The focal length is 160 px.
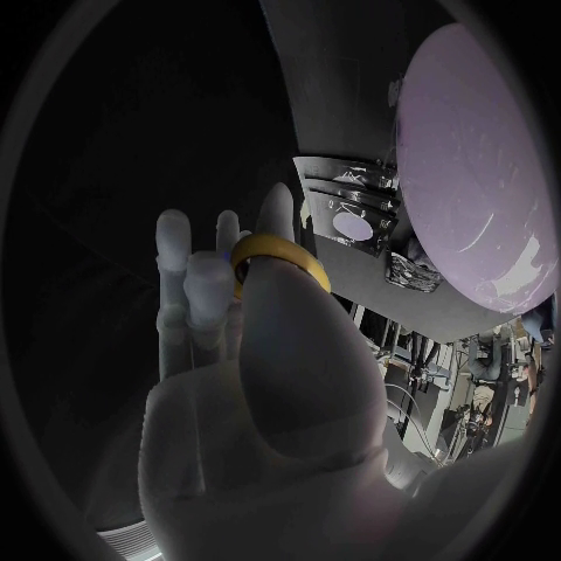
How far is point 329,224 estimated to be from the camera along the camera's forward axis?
1.076 feet

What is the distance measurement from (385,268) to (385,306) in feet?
0.688

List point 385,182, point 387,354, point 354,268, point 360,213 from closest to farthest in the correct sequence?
1. point 385,182
2. point 360,213
3. point 354,268
4. point 387,354

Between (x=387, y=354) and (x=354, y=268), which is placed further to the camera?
(x=387, y=354)

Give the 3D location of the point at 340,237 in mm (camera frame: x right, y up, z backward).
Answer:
(152, 78, -345)

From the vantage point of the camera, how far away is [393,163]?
0.499 feet

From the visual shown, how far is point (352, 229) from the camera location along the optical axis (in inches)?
11.89

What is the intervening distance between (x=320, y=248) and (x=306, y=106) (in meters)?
0.303

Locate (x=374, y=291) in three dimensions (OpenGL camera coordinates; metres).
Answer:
(0.317, -0.030, -0.447)

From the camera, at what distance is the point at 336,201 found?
0.263m

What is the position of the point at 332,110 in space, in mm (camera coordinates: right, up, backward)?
(70, 168, -145)

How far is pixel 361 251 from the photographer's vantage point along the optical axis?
34.3 cm

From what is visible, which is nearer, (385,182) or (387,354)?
(385,182)

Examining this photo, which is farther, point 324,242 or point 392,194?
point 324,242

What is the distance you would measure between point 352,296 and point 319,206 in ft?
1.239

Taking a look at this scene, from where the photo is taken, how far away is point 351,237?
12.78 inches

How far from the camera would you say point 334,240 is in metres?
0.366

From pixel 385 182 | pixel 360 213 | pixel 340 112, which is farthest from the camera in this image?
pixel 360 213

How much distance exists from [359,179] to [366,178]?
1.2cm

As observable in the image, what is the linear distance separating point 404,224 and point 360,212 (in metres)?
0.084

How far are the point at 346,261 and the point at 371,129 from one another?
0.994 feet

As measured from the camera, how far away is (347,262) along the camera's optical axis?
0.411 meters

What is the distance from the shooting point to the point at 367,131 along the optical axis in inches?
5.65
